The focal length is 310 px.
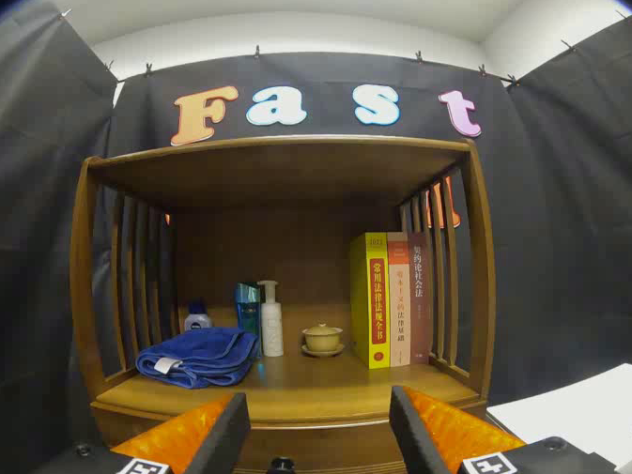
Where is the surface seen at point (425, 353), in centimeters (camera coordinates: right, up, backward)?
(20.7, -24.5, -51.0)

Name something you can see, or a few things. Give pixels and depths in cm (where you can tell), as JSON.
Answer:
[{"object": "lidded tea cup", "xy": [322, 340], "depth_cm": 59.0}, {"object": "folded blue towel", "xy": [200, 358], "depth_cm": 43.2}, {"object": "wooden cabinet", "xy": [284, 394], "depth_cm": 39.4}, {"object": "white pump bottle", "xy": [270, 320], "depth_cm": 62.9}, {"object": "white table", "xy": [605, 415]}, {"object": "dark round knob", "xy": [282, 471], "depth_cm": 26.2}]

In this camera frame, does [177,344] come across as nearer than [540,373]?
Yes

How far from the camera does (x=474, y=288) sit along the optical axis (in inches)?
14.70

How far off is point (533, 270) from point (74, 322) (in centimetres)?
146.9

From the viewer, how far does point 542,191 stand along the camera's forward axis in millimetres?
1155

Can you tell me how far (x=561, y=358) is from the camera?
95.8 centimetres

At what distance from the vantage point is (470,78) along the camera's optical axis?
1342 mm

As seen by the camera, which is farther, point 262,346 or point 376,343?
point 262,346

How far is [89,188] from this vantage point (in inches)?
14.72

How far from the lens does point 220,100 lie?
1.219m

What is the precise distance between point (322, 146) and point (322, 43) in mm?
1453

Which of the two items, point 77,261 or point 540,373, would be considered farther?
point 540,373

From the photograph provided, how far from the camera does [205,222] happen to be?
2.398 ft

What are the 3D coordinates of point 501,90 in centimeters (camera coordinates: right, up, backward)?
(103.6, 100.4, -132.7)

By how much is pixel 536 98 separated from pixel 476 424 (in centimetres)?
194.0

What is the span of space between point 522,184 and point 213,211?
1289 millimetres

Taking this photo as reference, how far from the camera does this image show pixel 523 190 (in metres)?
1.160
